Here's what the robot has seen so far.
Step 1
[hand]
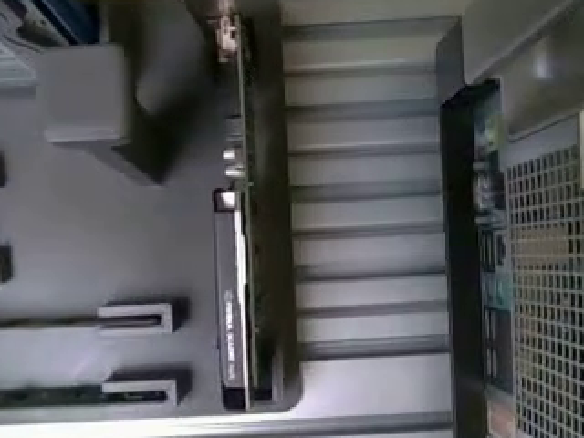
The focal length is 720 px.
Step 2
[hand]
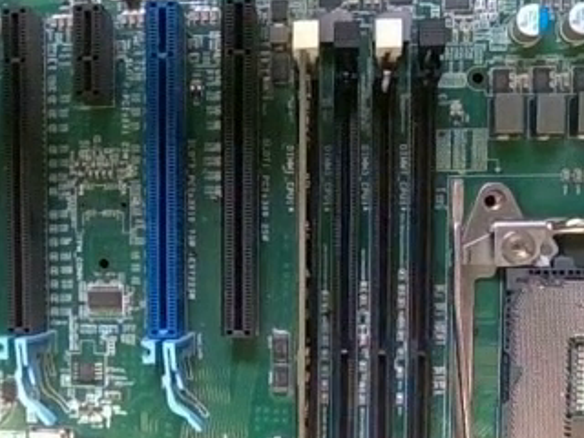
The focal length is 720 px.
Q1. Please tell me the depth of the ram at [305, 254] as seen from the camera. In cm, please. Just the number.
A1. 19.6

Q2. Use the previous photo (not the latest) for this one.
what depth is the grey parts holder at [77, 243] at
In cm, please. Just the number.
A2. 34.9

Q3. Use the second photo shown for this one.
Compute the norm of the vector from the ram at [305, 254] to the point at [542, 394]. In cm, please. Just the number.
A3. 7.3

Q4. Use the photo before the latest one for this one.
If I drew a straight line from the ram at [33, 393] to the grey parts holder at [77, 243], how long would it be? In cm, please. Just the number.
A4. 7.8

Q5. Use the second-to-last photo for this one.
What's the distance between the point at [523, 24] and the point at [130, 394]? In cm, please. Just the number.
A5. 22.5

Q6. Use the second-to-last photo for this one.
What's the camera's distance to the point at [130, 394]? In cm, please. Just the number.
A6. 32.9

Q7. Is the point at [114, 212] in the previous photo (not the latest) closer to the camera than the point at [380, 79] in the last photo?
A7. no

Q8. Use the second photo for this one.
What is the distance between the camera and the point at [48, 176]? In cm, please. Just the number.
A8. 20.3

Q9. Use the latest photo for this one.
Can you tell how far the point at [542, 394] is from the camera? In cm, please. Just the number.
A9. 19.2

